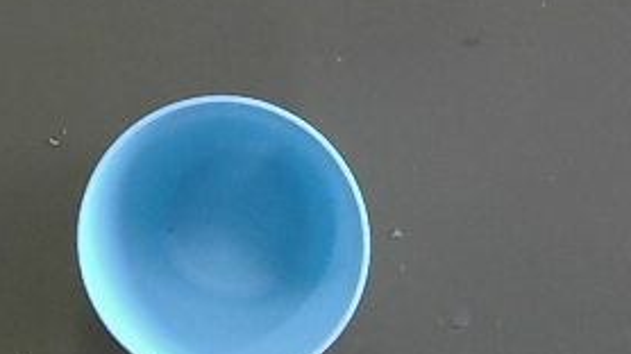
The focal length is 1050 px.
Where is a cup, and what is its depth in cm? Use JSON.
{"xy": [225, 221], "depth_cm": 35.7}
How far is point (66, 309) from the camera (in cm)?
36.3
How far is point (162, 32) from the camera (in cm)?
36.6
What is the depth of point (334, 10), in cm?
36.0
